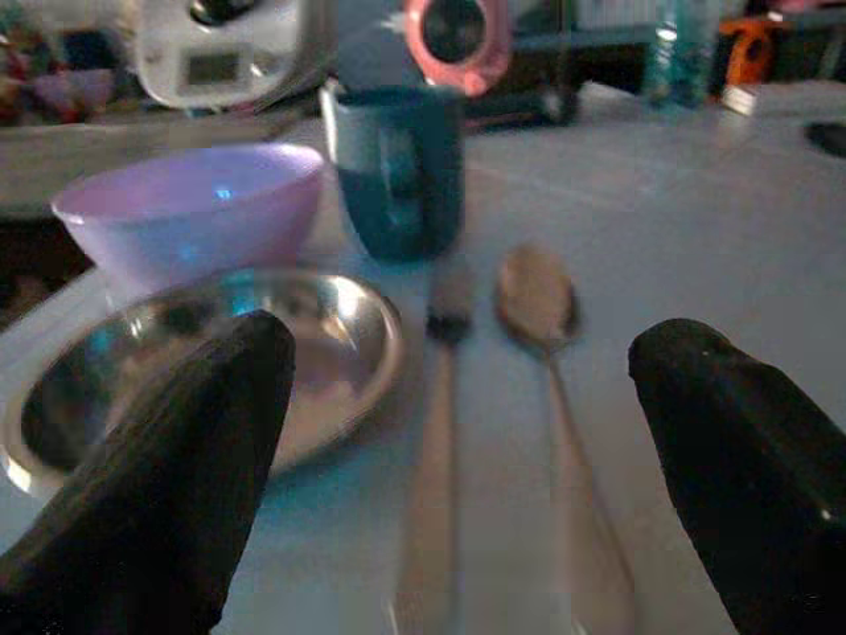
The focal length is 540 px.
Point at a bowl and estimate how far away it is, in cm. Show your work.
Pixel: (175, 218)
Edges: (76, 243), (320, 187)
Span in pixels = sqrt((320 - 76)^2 + (243 - 187)^2) = 250 px
Physical span: about 12.5 cm
Distance = focal length * physical span / span in pixels = 540 * 12.5 / 250 = 27.0 cm
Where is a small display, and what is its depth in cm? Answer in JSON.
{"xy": [209, 69], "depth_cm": 84.8}
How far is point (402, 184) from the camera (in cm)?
27.3
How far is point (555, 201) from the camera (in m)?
0.41
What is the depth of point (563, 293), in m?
0.27
